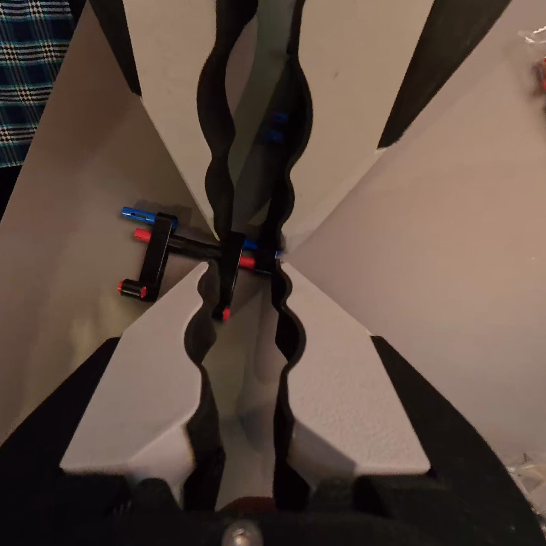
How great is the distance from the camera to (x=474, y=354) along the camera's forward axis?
0.15m

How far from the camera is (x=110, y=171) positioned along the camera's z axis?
16.0 centimetres

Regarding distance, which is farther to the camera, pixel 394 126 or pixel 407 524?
pixel 394 126

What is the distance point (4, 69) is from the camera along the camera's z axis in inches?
7.47

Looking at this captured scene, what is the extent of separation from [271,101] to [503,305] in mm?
135

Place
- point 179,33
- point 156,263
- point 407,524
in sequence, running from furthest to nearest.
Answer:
1. point 156,263
2. point 179,33
3. point 407,524

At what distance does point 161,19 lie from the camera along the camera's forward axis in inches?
3.40

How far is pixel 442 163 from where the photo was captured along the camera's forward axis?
0.16 metres

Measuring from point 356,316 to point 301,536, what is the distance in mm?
113

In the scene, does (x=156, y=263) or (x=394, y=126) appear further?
(x=156, y=263)

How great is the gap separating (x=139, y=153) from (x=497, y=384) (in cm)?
18.7

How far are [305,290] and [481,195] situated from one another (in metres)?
0.10

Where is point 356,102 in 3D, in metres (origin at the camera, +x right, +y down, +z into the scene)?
(0.019, -0.040, 0.090)

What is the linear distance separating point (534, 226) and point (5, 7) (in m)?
0.28

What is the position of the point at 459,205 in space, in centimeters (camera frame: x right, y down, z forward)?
(7.9, -2.8, 16.1)

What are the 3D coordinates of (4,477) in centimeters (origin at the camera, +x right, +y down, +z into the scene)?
(-4.7, 3.6, 5.4)

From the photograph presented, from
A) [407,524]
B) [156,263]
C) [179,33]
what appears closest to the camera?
[407,524]

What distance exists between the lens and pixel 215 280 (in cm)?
12.2

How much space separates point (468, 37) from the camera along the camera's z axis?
0.250 ft

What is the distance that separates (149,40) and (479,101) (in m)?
0.14

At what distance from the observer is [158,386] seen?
75mm

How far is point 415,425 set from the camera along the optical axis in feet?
0.23

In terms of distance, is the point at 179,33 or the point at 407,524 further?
the point at 179,33
